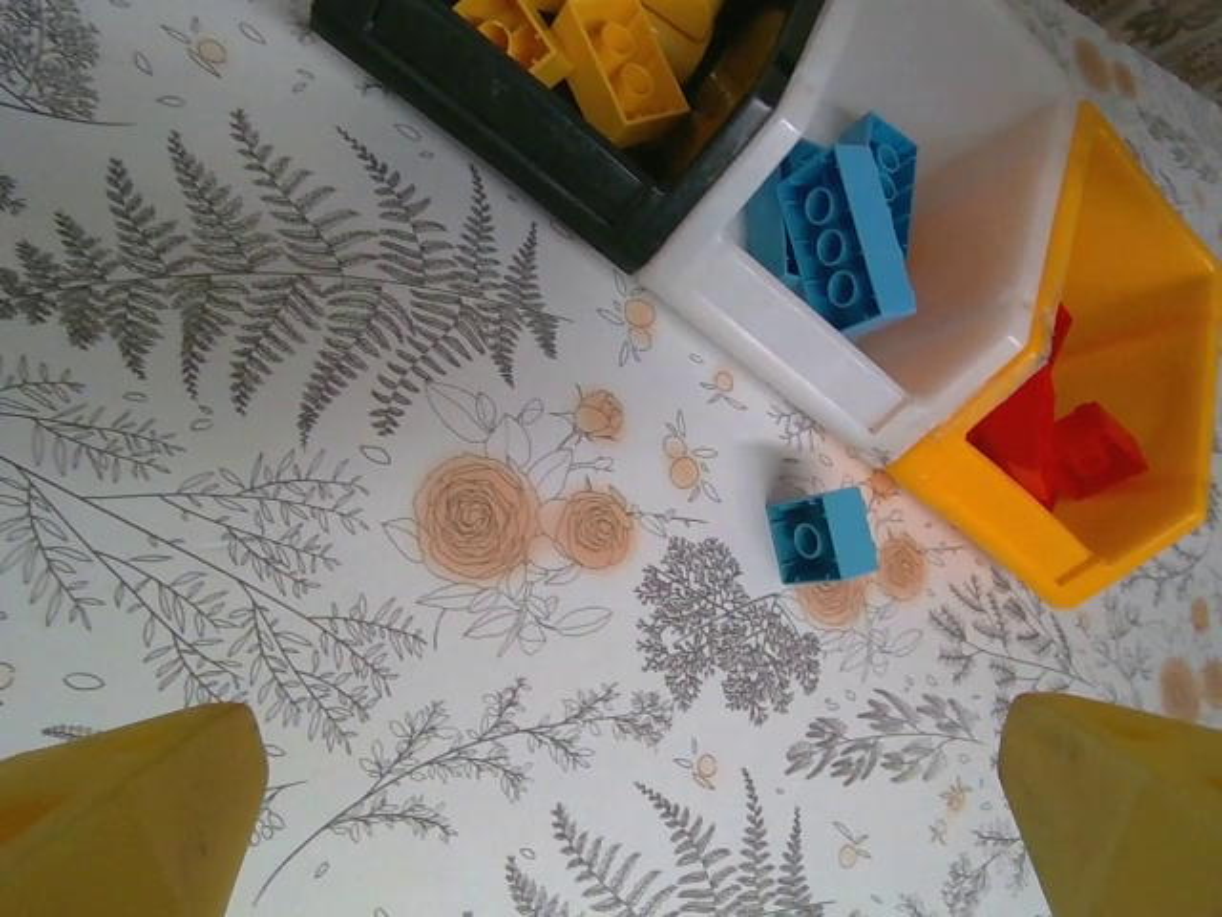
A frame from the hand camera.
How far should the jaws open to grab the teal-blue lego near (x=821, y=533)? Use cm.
I'd say 4 cm.
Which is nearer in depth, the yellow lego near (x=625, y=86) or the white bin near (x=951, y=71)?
Closer: the yellow lego
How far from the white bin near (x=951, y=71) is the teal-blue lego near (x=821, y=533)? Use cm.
About 21 cm, straight-line.
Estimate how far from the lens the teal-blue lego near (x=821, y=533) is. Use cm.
Around 27 cm.
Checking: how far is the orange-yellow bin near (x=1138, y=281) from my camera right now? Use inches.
Its depth is about 14 in.
